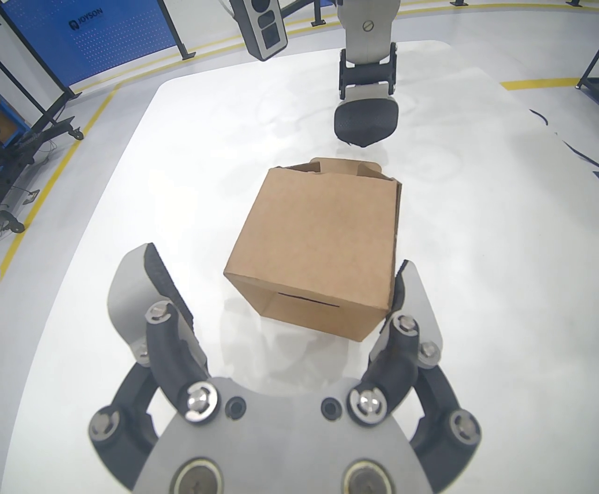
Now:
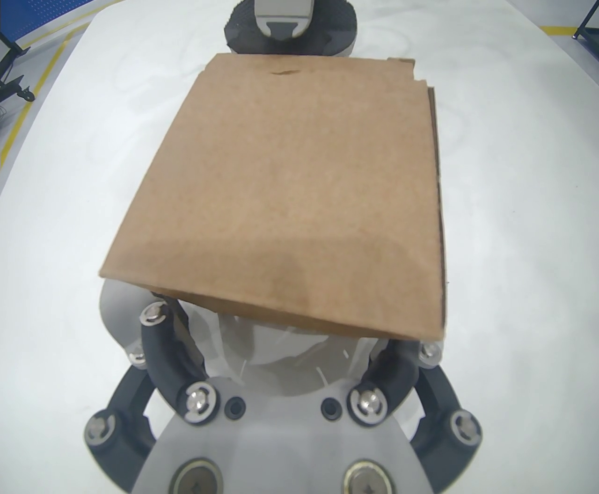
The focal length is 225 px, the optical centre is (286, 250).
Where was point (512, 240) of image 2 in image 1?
[481, 276]
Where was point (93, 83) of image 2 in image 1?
[164, 145]
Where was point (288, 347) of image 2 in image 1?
[311, 346]
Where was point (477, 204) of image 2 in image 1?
[453, 249]
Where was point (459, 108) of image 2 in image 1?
[442, 176]
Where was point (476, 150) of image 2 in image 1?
[454, 208]
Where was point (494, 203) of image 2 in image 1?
[467, 248]
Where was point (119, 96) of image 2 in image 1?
[185, 158]
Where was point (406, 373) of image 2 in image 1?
on the gripper
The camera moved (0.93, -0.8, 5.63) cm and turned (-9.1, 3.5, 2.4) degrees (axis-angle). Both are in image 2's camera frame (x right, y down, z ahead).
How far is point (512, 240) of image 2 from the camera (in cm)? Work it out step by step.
Match in image 1: (481, 276)
Lens distortion: too large to triangulate
Depth ≈ 12.8 cm
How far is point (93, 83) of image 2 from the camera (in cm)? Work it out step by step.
Match in image 1: (164, 145)
Lens distortion: too large to triangulate
Depth ≈ 23.5 cm
